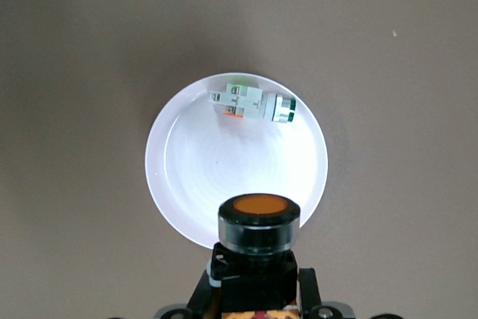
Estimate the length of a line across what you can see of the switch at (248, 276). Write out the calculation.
Real span ≈ 3.5 cm
Endpoints: (212, 277), (297, 275)
Apparent span = √((297 - 212)² + (277 - 275)²) = 85 px
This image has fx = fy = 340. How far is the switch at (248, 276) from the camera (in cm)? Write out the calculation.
Distance from the camera = focal length × real span / apparent span = 340 × 3.5 / 85 = 14.0 cm
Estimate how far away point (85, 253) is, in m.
0.36
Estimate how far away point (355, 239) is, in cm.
38.1
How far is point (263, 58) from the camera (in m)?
0.34
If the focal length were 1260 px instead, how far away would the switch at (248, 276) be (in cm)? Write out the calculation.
Distance from the camera = focal length × real span / apparent span = 1260 × 3.5 / 85 = 51.9 cm
